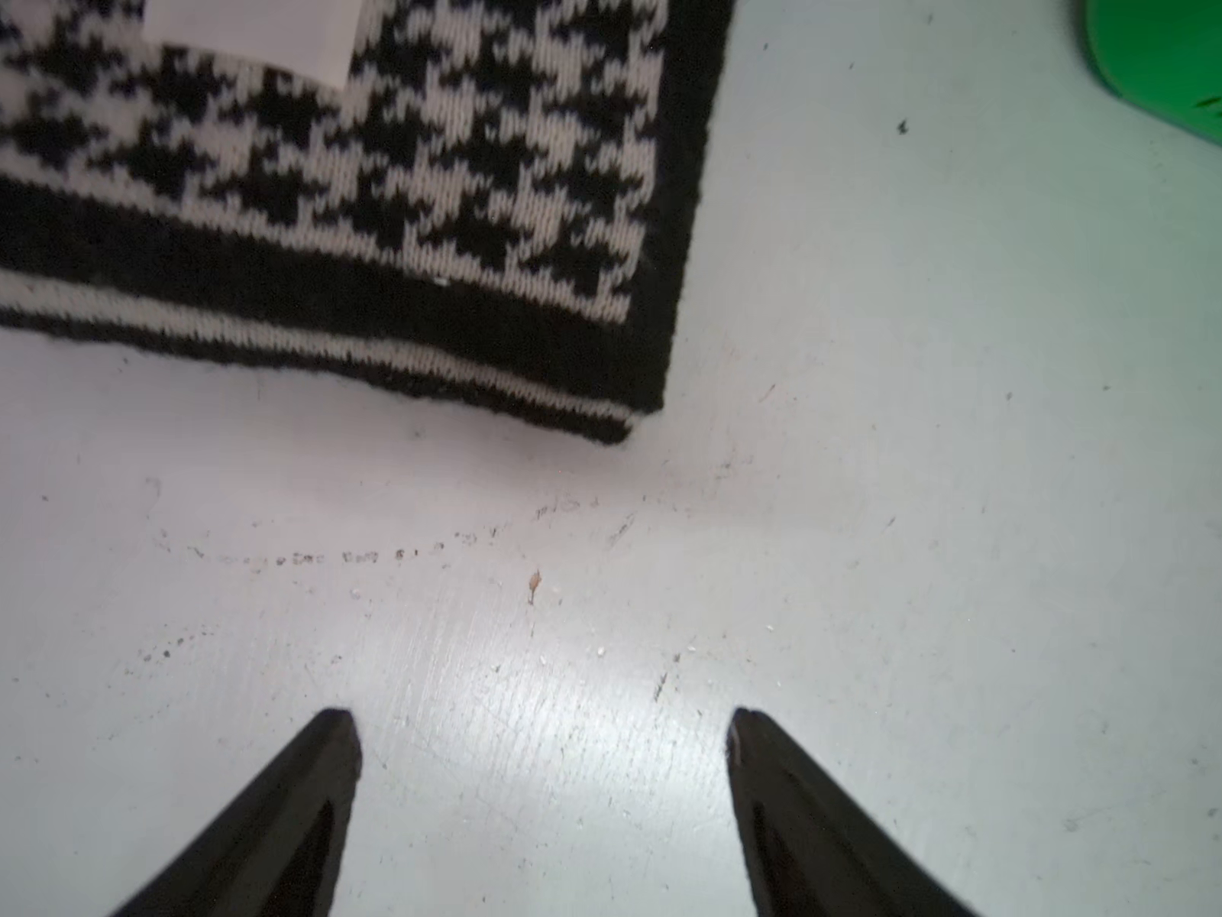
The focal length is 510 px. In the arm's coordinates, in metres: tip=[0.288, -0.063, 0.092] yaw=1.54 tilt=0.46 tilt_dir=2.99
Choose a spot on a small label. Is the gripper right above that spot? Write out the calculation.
Small label: at (300, 36)
Going straight down, the gripper lands at: (525, 602)
Gap right in the picture ~ -0.054 m
Gap up in the picture ~ 0.144 m
Picture right, in the arm's axes = (cos(yaw), sin(yaw)) = (cos(1.54), sin(1.54)) = (0.031, 1.000)
Picture up, in the arm's axes = (-sin(yaw), cos(yaw)) = (-1.000, 0.031)
Move = gap right * picture right + gap up * picture up = -0.054 * (0.031, 1.000) + 0.144 * (-1.000, 0.031) = (-0.146, -0.050) m
Goal = tip + move = (0.288, -0.063) + (-0.146, -0.050) = (0.142, -0.113) m
Length of the move = sqrt((-0.146)**2 + (-0.050)**2) = 0.154 m
Lined up (within 0.02 m)? 0.154 >= 0.02, so no
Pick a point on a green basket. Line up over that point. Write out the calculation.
Green basket: at (1140, 36)
Going straight down, the gripper lands at: (525, 602)
Gap right in the picture ~ 0.191 m
Gap up in the picture ~ 0.168 m
Picture right, in the arm's axes = (cos(yaw), sin(yaw)) = (cos(1.54), sin(1.54)) = (0.031, 1.000)
Picture up, in the arm's axes = (-sin(yaw), cos(yaw)) = (-1.000, 0.031)
Move = gap right * picture right + gap up * picture up = 0.191 * (0.031, 1.000) + 0.168 * (-1.000, 0.031) = (-0.162, 0.196) m
Goal = tip + move = (0.288, -0.063) + (-0.162, 0.196) = (0.126, 0.133) m
Length of the move = sqrt((-0.162)**2 + 0.196**2) = 0.254 m
Already lined up (within 0.02 m)? 0.254 >= 0.02, so no
